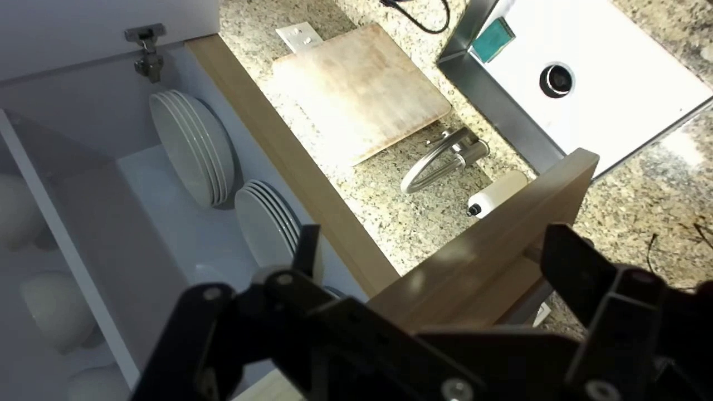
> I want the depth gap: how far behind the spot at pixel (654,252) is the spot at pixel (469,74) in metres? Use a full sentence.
The distance from the camera to the spot at pixel (469,74) exceeds that to the spot at pixel (654,252) by 0.271 metres.
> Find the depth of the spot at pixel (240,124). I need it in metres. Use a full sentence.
The z-distance from the camera to the spot at pixel (240,124) is 0.696 metres.
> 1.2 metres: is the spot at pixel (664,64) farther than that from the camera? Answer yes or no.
no
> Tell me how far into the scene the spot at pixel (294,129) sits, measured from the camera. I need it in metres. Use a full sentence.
The spot at pixel (294,129) lies at roughly 1.056 metres from the camera.
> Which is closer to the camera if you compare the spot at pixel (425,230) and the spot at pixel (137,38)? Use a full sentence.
For the spot at pixel (425,230) versus the spot at pixel (137,38), closer to the camera is the spot at pixel (137,38).
